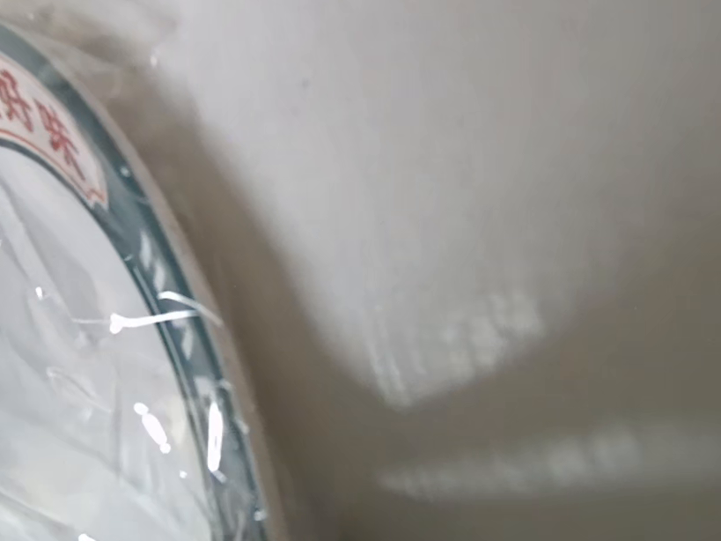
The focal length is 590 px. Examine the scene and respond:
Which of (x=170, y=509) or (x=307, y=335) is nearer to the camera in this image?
(x=307, y=335)

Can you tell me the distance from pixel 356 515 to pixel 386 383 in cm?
2.4

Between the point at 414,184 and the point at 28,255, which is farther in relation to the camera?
the point at 28,255

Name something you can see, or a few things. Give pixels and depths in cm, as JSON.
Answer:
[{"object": "plastic wrap", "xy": [63, 373], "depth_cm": 11.6}]

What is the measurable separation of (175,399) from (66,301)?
3.4 cm

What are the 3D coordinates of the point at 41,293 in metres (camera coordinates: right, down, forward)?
(-0.065, 0.004, 0.112)

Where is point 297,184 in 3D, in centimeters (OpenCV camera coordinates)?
(-0.8, -0.9, 6.7)

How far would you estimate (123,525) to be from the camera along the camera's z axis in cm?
11.8

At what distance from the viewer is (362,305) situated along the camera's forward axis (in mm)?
69

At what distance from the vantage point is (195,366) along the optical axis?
7.9cm

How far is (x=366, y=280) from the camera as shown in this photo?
0.220 ft

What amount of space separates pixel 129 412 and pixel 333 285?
0.057 metres

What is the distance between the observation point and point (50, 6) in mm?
82

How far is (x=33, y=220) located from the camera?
104 mm

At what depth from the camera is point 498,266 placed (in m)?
0.057

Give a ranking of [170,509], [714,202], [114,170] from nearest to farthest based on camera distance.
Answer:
[714,202] → [114,170] → [170,509]

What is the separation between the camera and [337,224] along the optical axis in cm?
6.6
